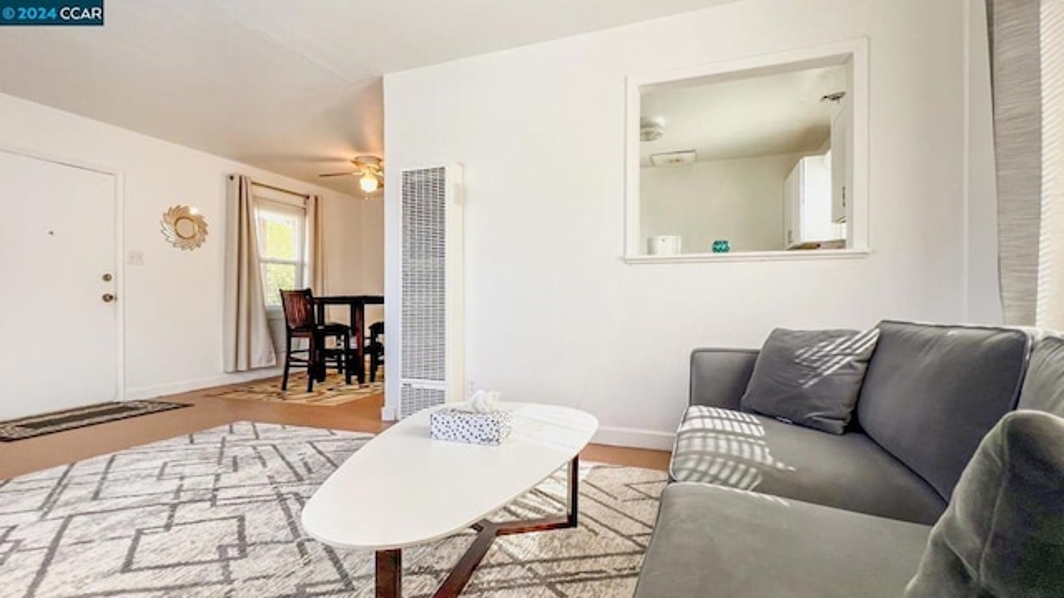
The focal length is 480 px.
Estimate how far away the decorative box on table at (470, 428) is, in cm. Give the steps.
Opposite edges: (429, 424), (510, 428)
True size: about 25.4 cm
Size in the image = sqrt((510 - 429)^2 + (428 - 424)^2) = 81 px
Distance = focal length * true size / size in the image = 480 * 25.4 / 81 = 150.5 cm
